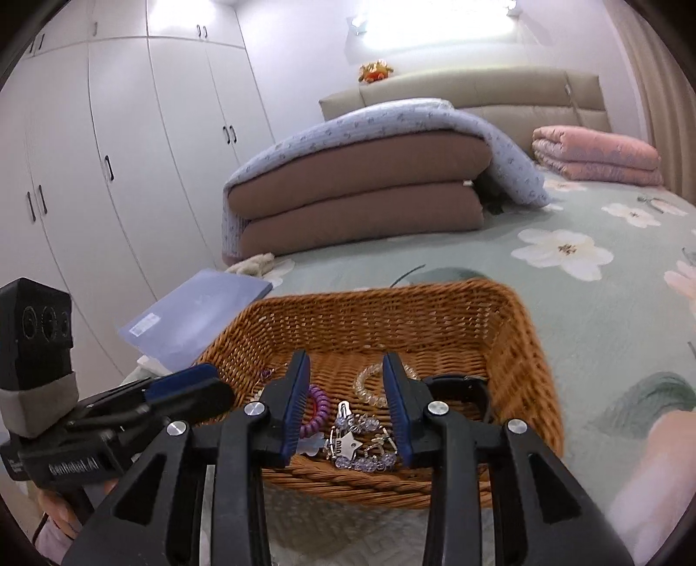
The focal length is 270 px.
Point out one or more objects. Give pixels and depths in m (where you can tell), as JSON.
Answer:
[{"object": "lilac book", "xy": [196, 314], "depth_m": 0.403}, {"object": "clear bead bracelet", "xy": [368, 383]}, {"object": "pink blanket", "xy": [596, 155]}, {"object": "star charm", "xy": [353, 444], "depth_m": 0.165}, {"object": "purple coil bracelet", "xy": [316, 412]}, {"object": "wicker basket", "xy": [513, 348], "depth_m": 0.162}]

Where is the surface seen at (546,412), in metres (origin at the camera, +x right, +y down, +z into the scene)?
(0.106, 0.065, 0.102)

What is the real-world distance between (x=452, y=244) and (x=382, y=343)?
0.289m

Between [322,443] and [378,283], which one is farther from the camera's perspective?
[378,283]

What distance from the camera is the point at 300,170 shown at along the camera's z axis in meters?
0.549

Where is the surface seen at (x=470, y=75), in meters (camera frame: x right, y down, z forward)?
(0.703, -1.213, 1.023)

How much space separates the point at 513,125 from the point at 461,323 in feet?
4.953

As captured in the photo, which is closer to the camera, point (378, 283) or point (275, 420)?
point (275, 420)

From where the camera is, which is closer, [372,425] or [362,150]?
[372,425]

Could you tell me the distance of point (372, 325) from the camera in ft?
0.866

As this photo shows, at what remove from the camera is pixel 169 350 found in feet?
1.072

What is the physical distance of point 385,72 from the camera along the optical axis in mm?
1254

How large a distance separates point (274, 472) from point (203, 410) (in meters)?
0.053

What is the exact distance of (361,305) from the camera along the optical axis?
26.4 centimetres

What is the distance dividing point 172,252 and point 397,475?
1.323 meters

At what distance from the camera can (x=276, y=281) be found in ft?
1.730

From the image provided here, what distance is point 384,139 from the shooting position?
49.1 centimetres

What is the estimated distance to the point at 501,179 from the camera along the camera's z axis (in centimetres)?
48.2
